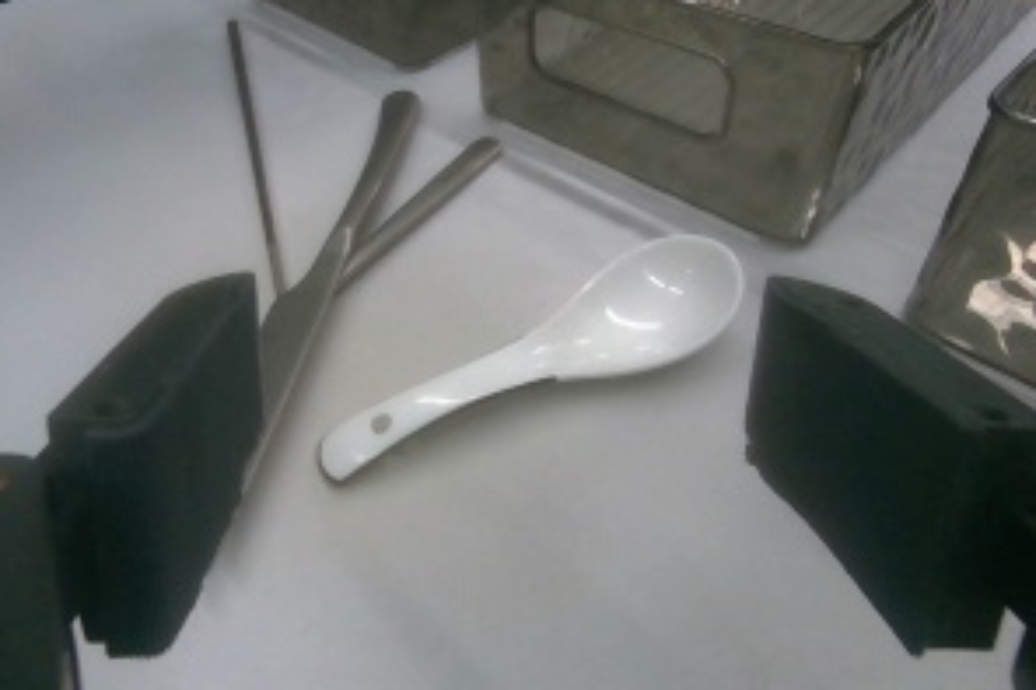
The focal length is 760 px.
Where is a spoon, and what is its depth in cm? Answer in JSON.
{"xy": [652, 309], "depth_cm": 23.9}
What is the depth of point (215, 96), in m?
0.37
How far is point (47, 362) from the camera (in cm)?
25.5
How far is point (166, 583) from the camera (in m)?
0.07
